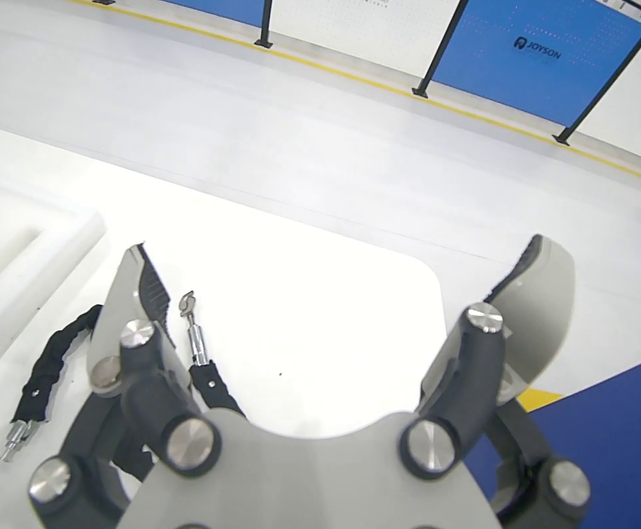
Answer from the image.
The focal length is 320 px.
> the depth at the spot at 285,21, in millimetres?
approx. 2066 millimetres
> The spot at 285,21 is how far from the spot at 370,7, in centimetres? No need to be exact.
approx. 61 centimetres
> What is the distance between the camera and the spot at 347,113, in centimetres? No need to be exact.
approx. 201 centimetres
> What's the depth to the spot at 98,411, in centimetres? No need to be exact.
approx. 8 centimetres
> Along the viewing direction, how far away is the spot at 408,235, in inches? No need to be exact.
approx. 58 inches
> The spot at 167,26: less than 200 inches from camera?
yes
